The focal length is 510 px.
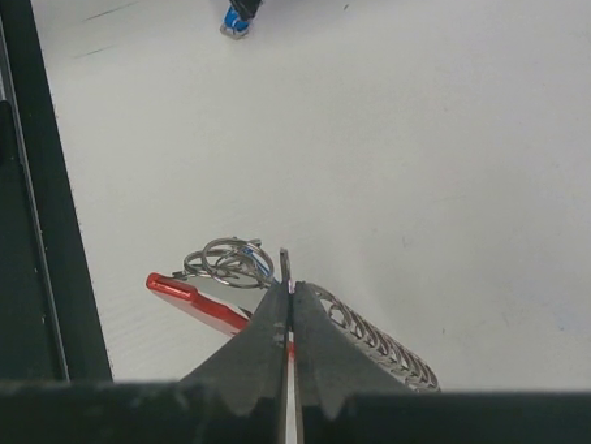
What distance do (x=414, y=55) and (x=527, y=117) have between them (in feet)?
0.347

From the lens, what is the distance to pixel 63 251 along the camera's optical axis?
384 mm

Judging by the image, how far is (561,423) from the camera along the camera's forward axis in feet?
0.104

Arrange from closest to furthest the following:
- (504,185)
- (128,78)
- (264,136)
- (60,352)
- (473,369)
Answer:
(473,369) < (60,352) < (504,185) < (264,136) < (128,78)

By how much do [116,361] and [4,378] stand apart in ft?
0.255

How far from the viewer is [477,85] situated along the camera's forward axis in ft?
1.366

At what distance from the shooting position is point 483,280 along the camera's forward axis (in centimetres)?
35.5

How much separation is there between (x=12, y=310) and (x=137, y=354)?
100mm

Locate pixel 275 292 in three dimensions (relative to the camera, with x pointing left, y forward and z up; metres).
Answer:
(0.005, 0.136, -0.019)

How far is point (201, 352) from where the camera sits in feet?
1.139

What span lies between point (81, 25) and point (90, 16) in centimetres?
1.2

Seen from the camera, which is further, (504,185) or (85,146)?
(85,146)

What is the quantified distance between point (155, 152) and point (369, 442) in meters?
0.402

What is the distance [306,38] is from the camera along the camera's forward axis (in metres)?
0.445

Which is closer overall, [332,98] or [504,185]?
[504,185]

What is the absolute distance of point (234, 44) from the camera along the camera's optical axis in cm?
44.7

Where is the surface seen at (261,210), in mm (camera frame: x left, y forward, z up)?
(26, 385, 9)

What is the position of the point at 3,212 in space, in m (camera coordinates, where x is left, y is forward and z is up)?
(0.228, 0.393, 0.007)

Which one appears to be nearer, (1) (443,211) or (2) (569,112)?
(1) (443,211)

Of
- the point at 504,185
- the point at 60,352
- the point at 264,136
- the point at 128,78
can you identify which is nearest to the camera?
the point at 60,352

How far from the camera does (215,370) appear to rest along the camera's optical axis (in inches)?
3.33

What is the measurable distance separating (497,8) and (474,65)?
0.218ft

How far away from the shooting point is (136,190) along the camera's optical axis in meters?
0.398
